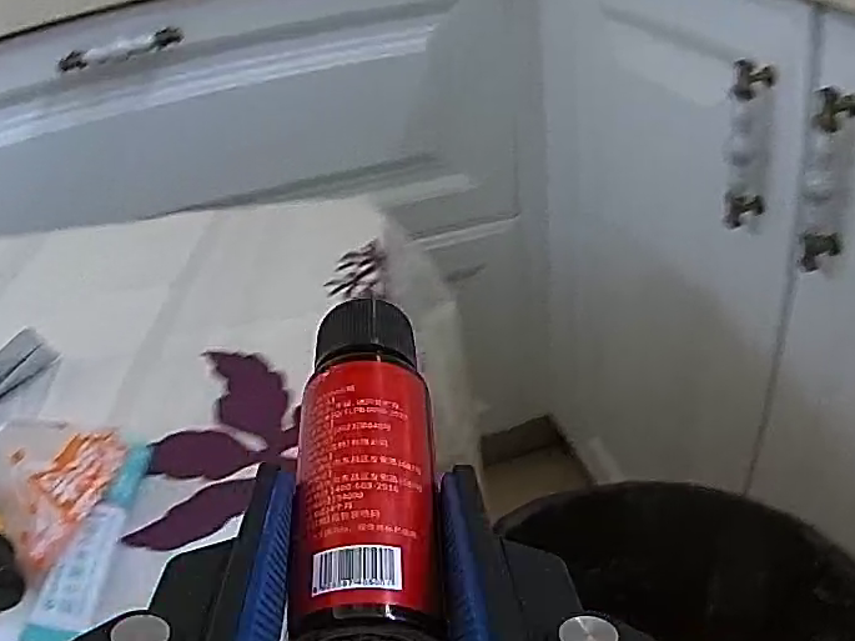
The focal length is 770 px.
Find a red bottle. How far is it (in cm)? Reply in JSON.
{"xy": [362, 561], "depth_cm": 10.2}
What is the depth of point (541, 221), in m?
0.88
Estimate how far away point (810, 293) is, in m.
0.46
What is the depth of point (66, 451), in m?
0.26
